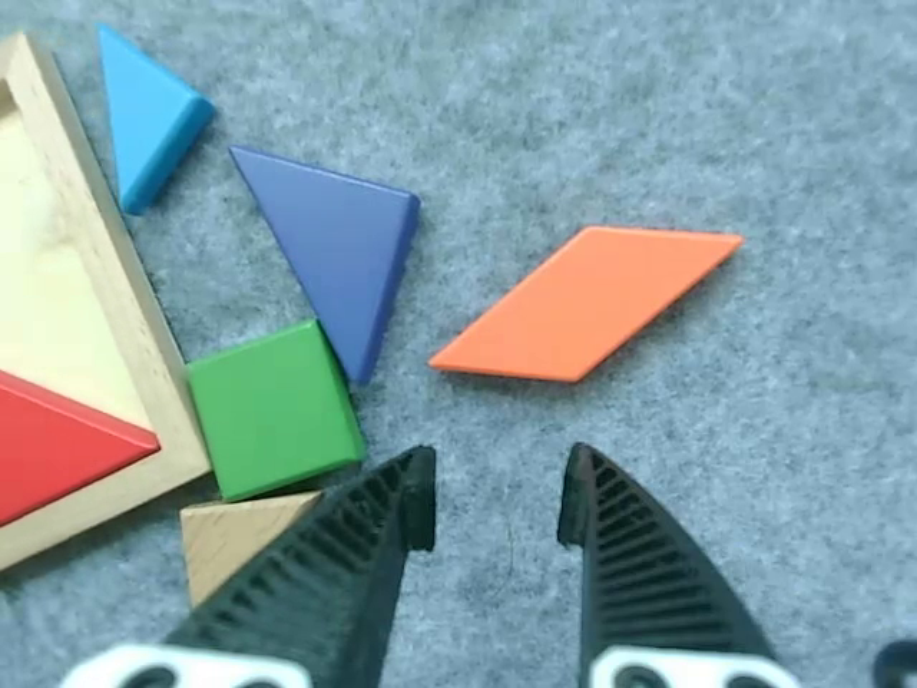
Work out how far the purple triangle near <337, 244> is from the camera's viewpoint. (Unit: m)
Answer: Estimated at 0.158 m.
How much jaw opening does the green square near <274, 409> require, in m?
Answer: About 0.037 m across.
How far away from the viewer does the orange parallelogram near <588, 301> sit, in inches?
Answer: I'd estimate 6.0 in.
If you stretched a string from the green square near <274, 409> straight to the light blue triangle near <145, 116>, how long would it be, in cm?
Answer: The distance is about 8.0 cm.
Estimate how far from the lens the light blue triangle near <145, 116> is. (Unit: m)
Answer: Approximately 0.163 m.
